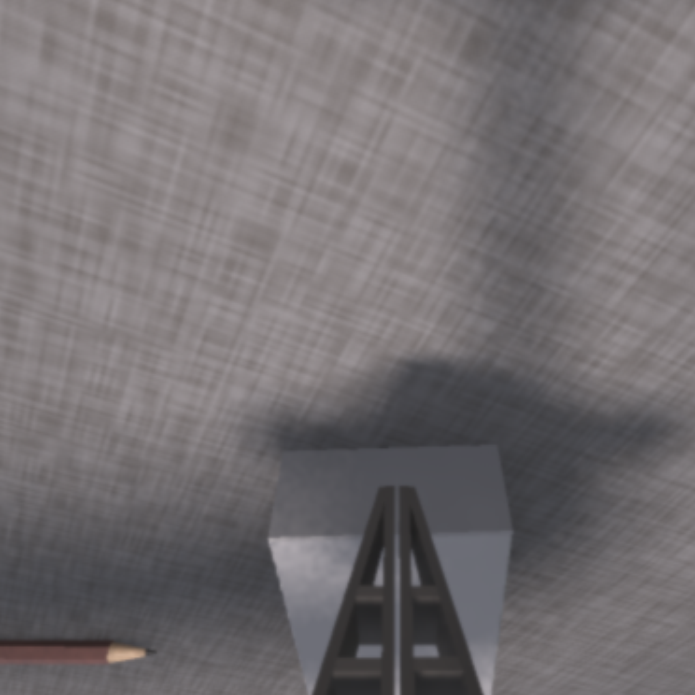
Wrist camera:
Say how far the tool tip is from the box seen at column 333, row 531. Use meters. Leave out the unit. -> 0.058
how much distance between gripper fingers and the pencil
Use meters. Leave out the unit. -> 0.248
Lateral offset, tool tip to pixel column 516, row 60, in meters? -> 0.026 right
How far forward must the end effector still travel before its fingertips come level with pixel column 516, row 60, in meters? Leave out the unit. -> 0.054
